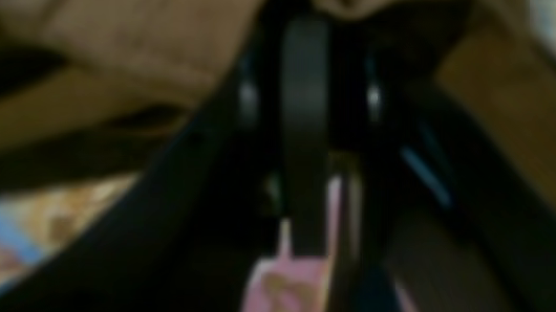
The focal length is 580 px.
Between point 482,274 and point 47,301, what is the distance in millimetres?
45

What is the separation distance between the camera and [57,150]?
0.157 metres

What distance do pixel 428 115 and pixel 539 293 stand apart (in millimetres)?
32

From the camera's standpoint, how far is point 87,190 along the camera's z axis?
0.155m

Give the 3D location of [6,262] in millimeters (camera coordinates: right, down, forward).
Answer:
(-72, 28, 165)

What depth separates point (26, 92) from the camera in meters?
0.154

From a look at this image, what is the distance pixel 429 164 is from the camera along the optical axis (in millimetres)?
76

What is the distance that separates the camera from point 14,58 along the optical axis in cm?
15.2

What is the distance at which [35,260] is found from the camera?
162 millimetres

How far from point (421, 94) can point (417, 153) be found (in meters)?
0.011

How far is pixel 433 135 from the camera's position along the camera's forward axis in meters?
0.078

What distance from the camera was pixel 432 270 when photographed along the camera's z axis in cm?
7.9

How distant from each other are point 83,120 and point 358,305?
8.5 cm

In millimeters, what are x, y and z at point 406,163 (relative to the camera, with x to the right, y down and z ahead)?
(18, 1, 81)

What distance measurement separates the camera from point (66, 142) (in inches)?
6.16

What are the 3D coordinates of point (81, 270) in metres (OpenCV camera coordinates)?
(-0.020, 0.012, 0.063)
